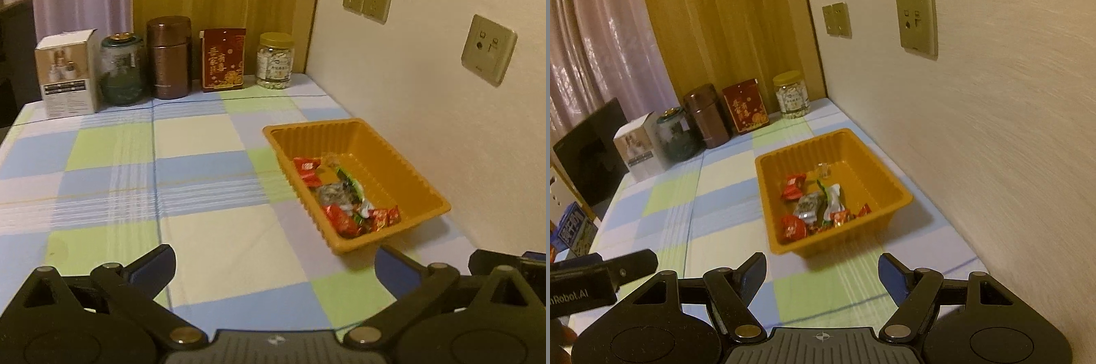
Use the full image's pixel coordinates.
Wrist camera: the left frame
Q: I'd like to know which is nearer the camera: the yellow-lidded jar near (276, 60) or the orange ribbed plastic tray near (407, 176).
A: The orange ribbed plastic tray
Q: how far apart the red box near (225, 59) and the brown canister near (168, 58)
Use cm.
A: 13.9 centimeters
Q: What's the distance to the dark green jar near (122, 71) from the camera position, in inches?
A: 24.2 inches
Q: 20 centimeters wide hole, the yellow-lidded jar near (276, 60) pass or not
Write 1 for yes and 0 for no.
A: 1
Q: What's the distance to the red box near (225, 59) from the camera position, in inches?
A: 27.8 inches
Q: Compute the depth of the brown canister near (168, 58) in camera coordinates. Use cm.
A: 64.6 centimeters
